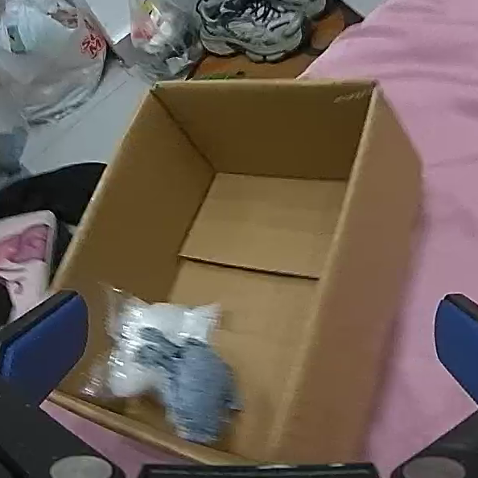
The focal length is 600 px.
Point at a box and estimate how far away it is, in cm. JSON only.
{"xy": [262, 199], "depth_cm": 40.8}
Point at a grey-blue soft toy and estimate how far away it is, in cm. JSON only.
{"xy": [195, 381], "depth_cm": 29.6}
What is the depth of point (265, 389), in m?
0.325
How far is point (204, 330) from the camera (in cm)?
34.9
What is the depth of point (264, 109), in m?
0.358
